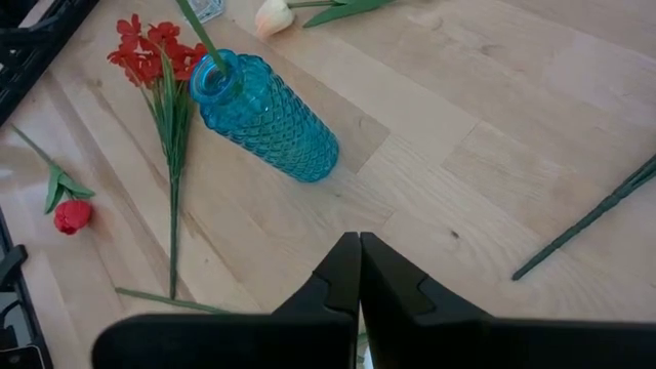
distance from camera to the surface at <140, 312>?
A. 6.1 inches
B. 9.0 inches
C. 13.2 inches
C
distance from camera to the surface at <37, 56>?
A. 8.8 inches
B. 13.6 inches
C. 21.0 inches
C
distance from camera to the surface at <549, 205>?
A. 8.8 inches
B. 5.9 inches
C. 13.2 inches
A
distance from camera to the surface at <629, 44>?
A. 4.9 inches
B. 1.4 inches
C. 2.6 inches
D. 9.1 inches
D
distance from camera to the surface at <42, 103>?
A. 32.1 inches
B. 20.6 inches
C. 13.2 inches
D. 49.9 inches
B
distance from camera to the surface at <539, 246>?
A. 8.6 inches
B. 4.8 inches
A
